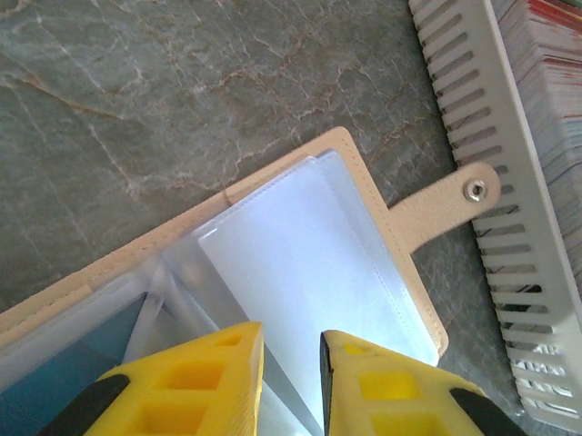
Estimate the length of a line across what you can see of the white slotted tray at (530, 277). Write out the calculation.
Actual size ≈ 3.8 cm
Edge pixels: (473, 222), (550, 200)
Apparent size = √((550 − 473)² + (222 − 200)²) = 80 px
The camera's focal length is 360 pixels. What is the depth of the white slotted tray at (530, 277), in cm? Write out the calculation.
Distance = focal length × actual size / apparent size = 360 × 3.8 / 80 = 17.1 cm
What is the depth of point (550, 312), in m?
0.160
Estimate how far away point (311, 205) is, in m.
0.124
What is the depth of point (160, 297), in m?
0.092
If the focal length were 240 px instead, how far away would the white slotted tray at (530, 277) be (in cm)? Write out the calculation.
Distance = focal length × actual size / apparent size = 240 × 3.8 / 80 = 11.4 cm
